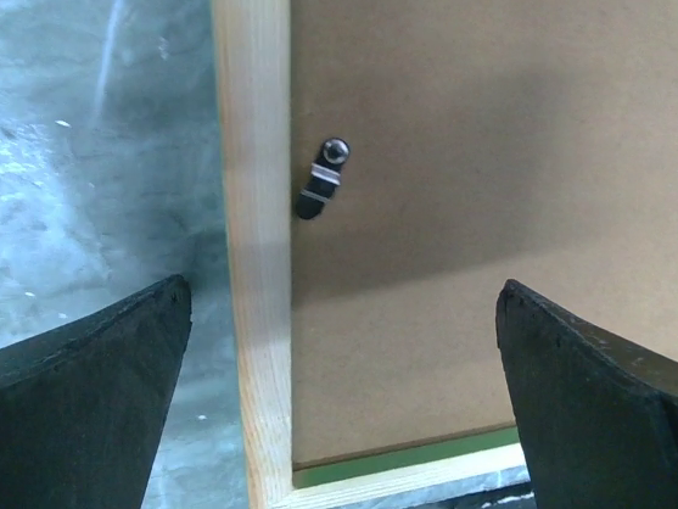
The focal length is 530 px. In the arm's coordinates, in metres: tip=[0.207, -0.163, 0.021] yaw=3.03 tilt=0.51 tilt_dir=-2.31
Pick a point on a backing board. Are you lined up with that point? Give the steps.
Backing board: pixel (595, 94)
Going straight down, the gripper lands at: (330, 263)
Error right in the picture ~ 0.082 m
Error up in the picture ~ 0.047 m
Picture right, in the arm's axes = (cos(yaw), sin(yaw)) = (cos(3.03), sin(3.03)) = (-0.994, 0.111)
Picture up, in the arm's axes = (-sin(yaw), cos(yaw)) = (-0.111, -0.994)
Move = error right * picture right + error up * picture up = 0.082 * (-0.994, 0.111) + 0.047 * (-0.111, -0.994) = (-0.087, -0.038) m
New position = tip + move = (0.207, -0.163) + (-0.087, -0.038) = (0.120, -0.201) m
Distance to move = sqrt((-0.087)**2 + (-0.038)**2) = 0.095 m
Lined up (within 0.02 m)? 0.095 >= 0.02, so no
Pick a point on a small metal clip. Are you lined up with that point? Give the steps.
Small metal clip: pixel (334, 151)
Going straight down, the gripper lands at: (330, 263)
Error right in the picture ~ 0.001 m
Error up in the picture ~ 0.036 m
Picture right, in the arm's axes = (cos(yaw), sin(yaw)) = (cos(3.03), sin(3.03)) = (-0.994, 0.111)
Picture up, in the arm's axes = (-sin(yaw), cos(yaw)) = (-0.111, -0.994)
Move = error right * picture right + error up * picture up = 0.001 * (-0.994, 0.111) + 0.036 * (-0.111, -0.994) = (-0.005, -0.036) m
New position = tip + move = (0.207, -0.163) + (-0.005, -0.036) = (0.202, -0.199) m
Distance to move = sqrt((-0.005)**2 + (-0.036)**2) = 0.036 m
Lined up (within 0.02 m)? 0.036 >= 0.02, so no
